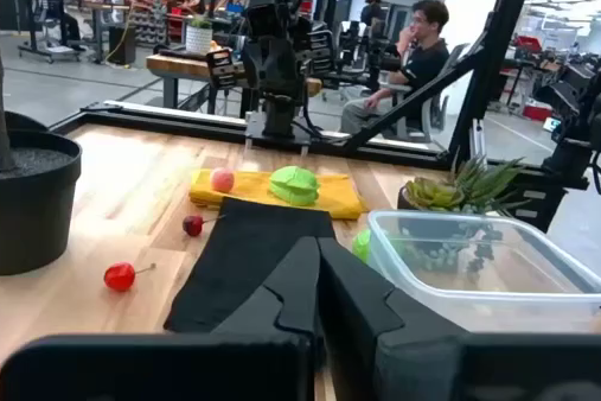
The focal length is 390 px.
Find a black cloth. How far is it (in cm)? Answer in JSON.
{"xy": [257, 230], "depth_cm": 44.2}
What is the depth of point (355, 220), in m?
0.524
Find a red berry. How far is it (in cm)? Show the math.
Pixel: (121, 272)
Endpoints: (104, 277), (134, 277)
Span in pixels = 134 - 104 = 30 px
True span: about 2.4 cm
Distance from the camera = focal length * true span / span in pixels = 390 * 2.4 / 30 = 31.2 cm
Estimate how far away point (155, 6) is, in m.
4.620
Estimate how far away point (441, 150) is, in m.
0.830
